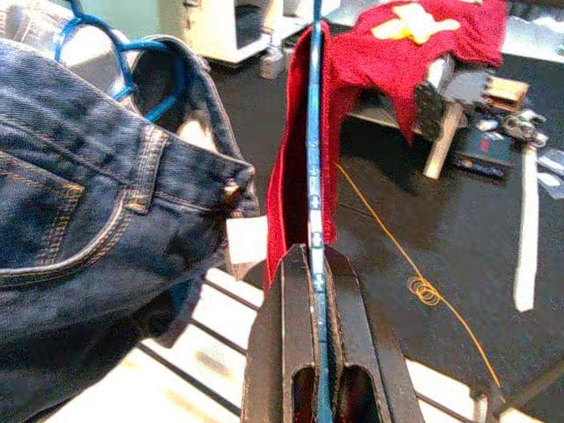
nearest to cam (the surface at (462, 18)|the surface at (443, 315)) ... The surface at (443, 315)
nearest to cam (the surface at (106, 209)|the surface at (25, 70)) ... The surface at (25, 70)
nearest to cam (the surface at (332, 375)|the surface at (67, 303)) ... The surface at (332, 375)
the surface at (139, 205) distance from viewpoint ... 20.7 centimeters
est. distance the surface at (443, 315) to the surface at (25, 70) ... 104.1 centimeters
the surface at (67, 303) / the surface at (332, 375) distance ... 18.5 centimeters
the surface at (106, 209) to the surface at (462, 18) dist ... 136.1 centimeters
